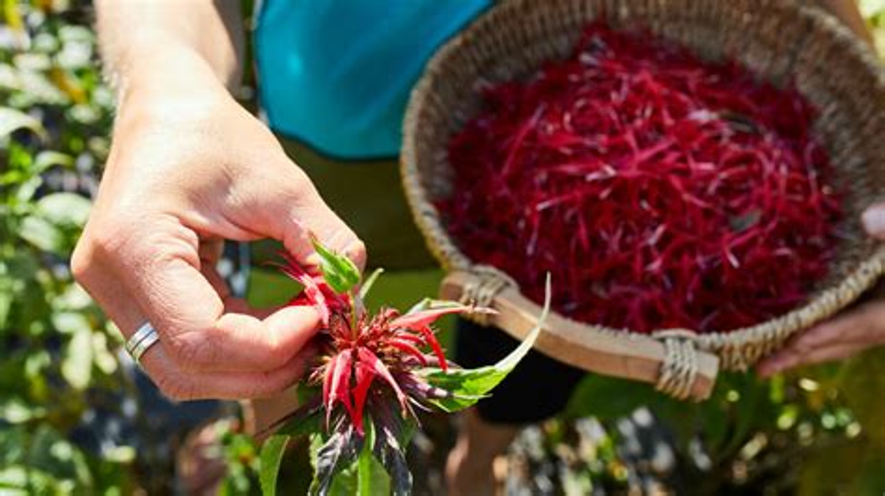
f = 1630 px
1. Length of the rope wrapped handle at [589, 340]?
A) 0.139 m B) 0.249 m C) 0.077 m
A
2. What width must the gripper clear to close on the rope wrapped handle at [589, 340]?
0.021 m.
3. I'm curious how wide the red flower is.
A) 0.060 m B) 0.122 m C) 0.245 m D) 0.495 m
A
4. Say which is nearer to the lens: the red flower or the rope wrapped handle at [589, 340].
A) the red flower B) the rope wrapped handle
A
